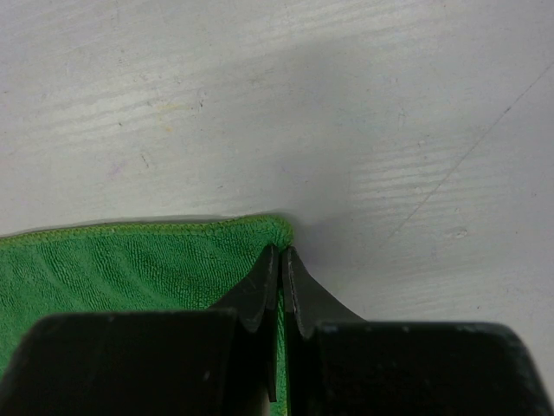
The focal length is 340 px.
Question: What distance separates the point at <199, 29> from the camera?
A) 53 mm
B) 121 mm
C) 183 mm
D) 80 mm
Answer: B

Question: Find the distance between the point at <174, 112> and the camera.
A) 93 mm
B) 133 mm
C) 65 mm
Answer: B

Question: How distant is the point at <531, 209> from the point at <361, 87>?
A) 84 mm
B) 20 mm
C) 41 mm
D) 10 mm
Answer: A

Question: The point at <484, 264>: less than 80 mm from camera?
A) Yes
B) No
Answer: B

